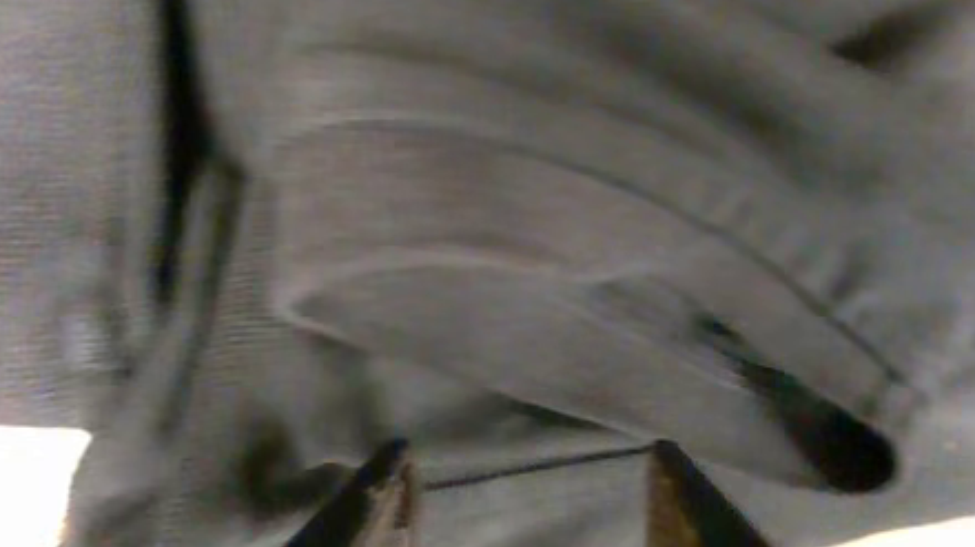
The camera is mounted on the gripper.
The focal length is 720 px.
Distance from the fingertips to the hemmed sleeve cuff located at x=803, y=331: 9.8 centimeters.
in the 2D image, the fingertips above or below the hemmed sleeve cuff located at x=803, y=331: Below.
